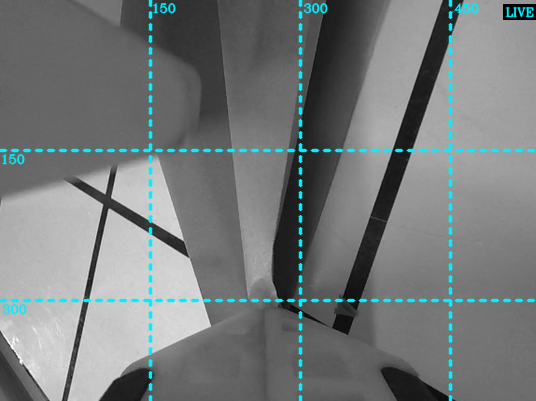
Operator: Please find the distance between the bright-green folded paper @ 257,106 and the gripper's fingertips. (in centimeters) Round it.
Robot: 6
